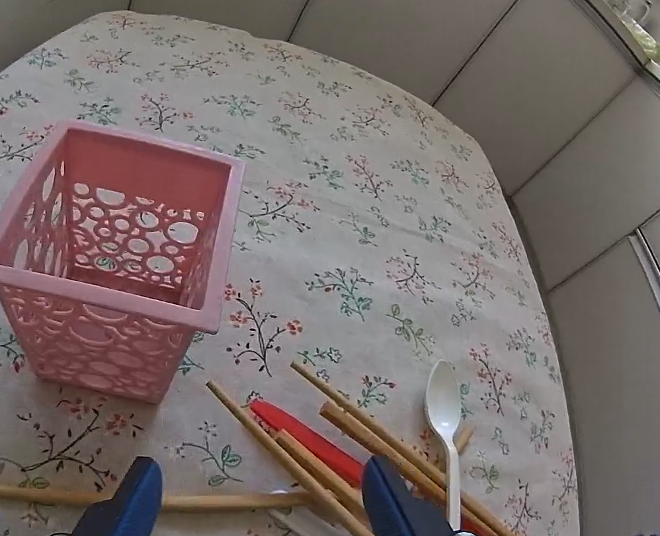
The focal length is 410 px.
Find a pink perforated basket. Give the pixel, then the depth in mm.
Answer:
(110, 254), 186 mm

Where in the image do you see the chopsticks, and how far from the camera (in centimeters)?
(328, 476), 17.9 centimeters

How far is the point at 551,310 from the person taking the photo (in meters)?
0.97

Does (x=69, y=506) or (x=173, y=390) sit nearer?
(x=69, y=506)

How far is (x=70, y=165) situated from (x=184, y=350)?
0.09m

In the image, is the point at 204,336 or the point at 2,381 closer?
the point at 2,381

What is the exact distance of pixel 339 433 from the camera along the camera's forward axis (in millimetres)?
219

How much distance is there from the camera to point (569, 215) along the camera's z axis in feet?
3.25

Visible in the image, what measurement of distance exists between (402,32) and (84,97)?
0.81 metres

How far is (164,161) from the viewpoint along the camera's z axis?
146mm

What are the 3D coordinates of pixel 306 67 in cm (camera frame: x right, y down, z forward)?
(-1.9, -25.5, 47.1)

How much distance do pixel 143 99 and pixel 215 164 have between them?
0.23 metres

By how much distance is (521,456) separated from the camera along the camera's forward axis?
286 mm

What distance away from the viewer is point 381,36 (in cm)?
87.0

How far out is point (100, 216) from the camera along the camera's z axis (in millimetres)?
165

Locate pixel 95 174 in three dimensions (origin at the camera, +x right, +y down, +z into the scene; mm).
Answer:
(-93, -43, 145)

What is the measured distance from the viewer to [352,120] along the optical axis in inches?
17.53

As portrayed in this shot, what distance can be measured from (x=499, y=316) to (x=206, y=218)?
0.975 ft

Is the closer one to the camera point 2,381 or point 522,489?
point 2,381
